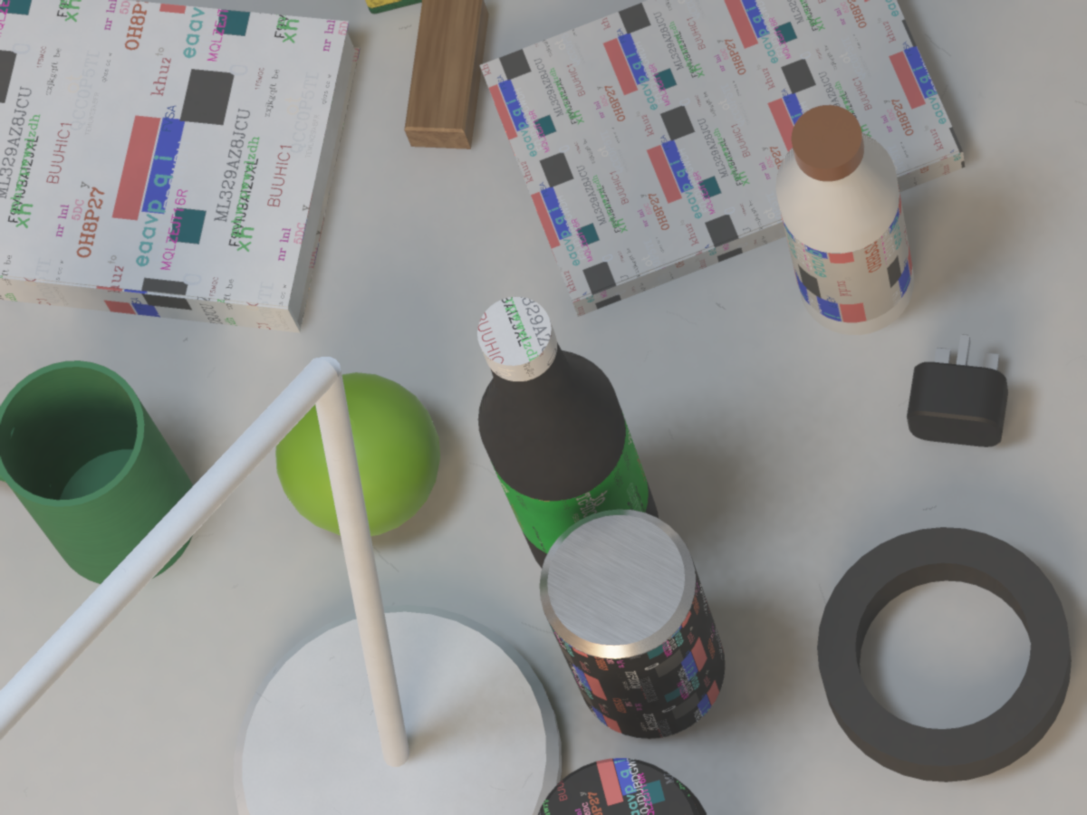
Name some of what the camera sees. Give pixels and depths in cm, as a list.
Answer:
- bottle [553, 428]: 178.4 cm
- can [633, 623]: 179.6 cm

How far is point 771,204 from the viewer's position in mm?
1972

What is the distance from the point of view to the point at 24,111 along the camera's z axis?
2.03 meters

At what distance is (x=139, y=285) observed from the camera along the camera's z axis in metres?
1.99

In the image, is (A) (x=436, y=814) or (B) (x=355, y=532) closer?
(B) (x=355, y=532)

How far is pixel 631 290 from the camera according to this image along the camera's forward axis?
1.98 meters

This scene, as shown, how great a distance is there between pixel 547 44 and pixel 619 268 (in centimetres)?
12.1

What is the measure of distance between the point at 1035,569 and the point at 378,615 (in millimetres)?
302

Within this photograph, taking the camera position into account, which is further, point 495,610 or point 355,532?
point 495,610

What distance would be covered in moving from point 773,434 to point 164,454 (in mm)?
274

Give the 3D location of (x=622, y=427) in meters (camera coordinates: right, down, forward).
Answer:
(0.034, 0.009, 1.827)

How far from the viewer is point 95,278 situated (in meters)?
2.00

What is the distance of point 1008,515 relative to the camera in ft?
6.29

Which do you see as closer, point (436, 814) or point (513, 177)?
point (436, 814)

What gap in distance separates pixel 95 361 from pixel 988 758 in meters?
0.46

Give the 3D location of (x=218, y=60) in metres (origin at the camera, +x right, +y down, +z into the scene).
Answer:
(-0.153, -0.163, 2.029)

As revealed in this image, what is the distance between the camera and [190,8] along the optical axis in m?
2.04

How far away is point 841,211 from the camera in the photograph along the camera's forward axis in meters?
1.85
